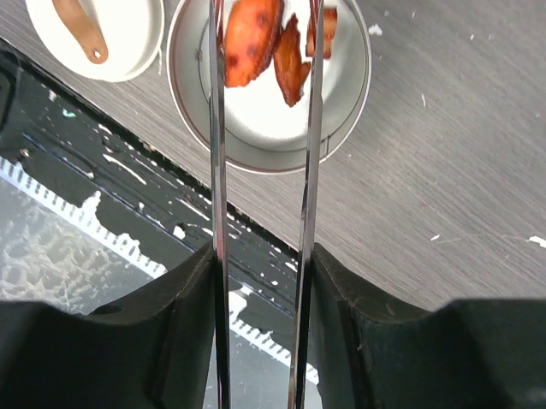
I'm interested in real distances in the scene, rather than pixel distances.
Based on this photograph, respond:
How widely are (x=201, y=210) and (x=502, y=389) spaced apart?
1.056 ft

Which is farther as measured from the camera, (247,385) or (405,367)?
(247,385)

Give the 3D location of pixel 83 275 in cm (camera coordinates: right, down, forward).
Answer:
(-22.9, 8.6, 39.9)

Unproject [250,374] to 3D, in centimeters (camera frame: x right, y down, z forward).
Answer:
(-2.9, 21.5, 42.1)

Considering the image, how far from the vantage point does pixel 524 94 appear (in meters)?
0.25

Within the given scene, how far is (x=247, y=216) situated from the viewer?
1.092 ft

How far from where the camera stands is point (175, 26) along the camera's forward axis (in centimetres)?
21.4

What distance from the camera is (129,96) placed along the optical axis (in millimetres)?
302

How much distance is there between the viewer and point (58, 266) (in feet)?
1.31

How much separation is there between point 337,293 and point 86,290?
1.361 ft

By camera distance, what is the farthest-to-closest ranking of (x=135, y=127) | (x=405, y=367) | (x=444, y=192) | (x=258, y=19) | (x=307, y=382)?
(x=307, y=382), (x=135, y=127), (x=444, y=192), (x=258, y=19), (x=405, y=367)

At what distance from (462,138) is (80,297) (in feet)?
1.48

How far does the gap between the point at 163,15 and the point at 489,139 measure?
0.28 meters

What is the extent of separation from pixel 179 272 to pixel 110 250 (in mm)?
314

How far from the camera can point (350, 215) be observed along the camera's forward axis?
313mm

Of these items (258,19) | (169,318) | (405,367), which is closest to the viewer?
(405,367)

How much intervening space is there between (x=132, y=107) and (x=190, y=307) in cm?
27.0

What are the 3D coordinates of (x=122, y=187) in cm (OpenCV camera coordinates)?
(-15.4, -1.7, 34.1)

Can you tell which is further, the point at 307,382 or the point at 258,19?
the point at 307,382

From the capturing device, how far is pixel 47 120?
0.33 meters

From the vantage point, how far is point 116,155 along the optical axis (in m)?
0.33

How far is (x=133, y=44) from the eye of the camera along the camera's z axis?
0.863ft

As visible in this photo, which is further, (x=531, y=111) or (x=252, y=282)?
(x=252, y=282)
